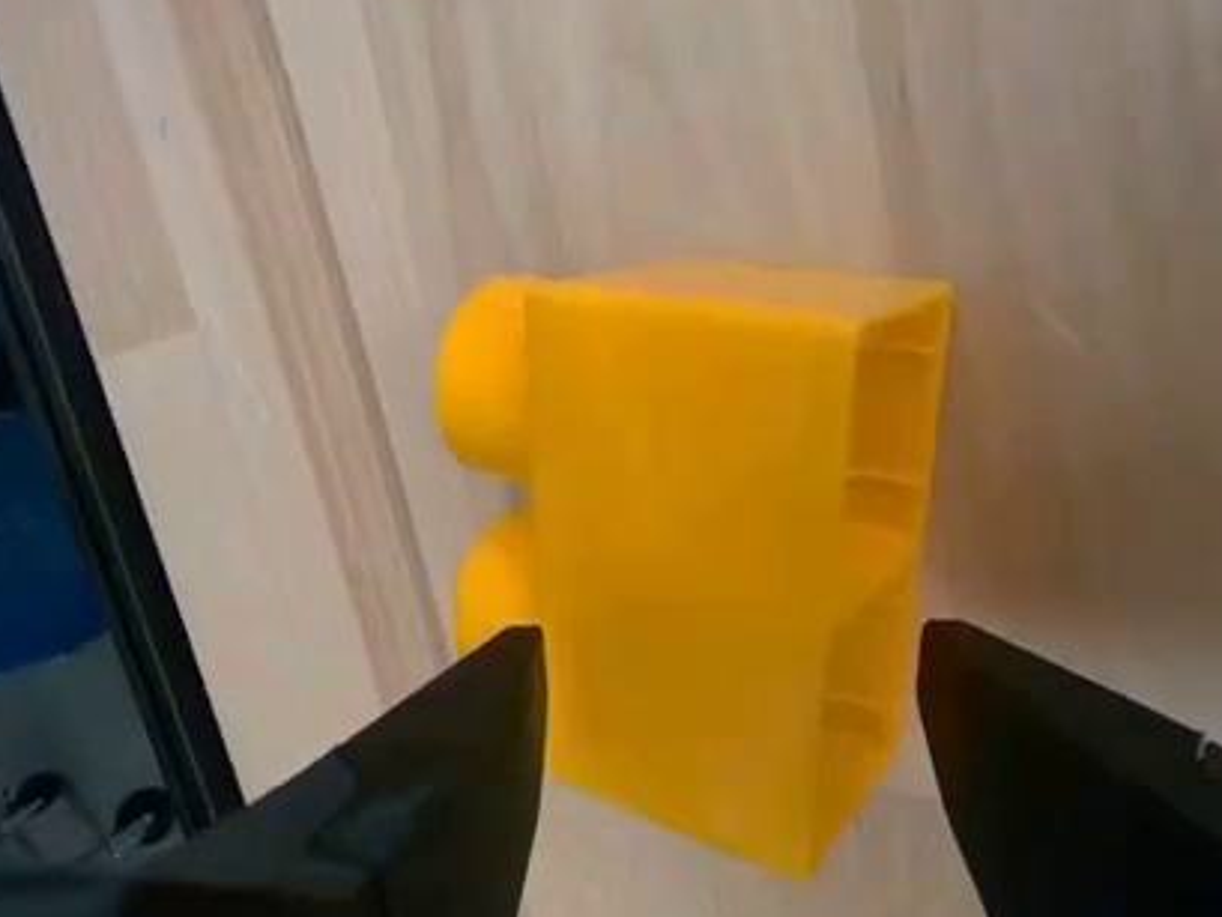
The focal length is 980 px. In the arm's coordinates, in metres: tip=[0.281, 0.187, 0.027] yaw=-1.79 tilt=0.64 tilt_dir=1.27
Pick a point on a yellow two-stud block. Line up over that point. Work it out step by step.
Yellow two-stud block: at (709, 542)
Going straight down, the gripper lands at: (737, 677)
Offset right in the image ≈ -0.001 m
Offset up in the image ≈ 0.017 m
Image right, in the arm's axes = (cos(yaw), sin(yaw)) = (cos(-1.79), sin(-1.79)) = (-0.217, -0.976)
Image up, in the arm's axes = (-sin(yaw), cos(yaw)) = (0.976, -0.217)
Move = offset right × image right + offset up × image up = -0.001 × (-0.217, -0.976) + 0.017 × (0.976, -0.217) = (0.017, -0.003) m
Goal = tip + move = (0.281, 0.187) + (0.017, -0.003) = (0.298, 0.184) m
Length of the move = √(0.017² + (-0.003)²) = 0.017 m
Lined up already (within 0.02 m)? 0.017 < 0.02, so yes
